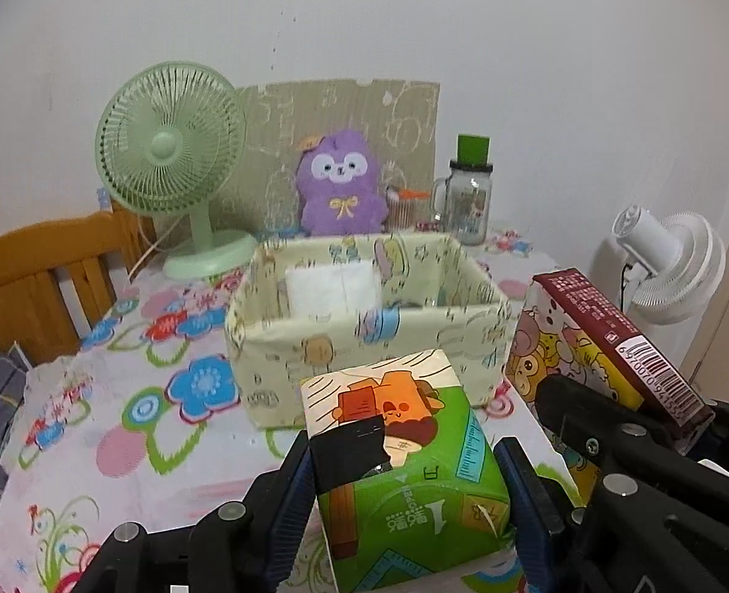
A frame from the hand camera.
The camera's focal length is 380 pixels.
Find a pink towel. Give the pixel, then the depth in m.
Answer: The camera can't see the pink towel from here.
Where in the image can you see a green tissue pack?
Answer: (411, 460)
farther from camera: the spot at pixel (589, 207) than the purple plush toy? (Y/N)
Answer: Y.
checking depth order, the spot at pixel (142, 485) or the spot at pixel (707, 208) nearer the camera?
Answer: Of the spot at pixel (142, 485) and the spot at pixel (707, 208), the camera is closer to the spot at pixel (142, 485).
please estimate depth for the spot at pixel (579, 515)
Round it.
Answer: The spot at pixel (579, 515) has a depth from the camera of 0.06m.
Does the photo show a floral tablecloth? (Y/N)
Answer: Y.
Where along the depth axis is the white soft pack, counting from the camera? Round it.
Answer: The distance between the lens and the white soft pack is 0.36m.
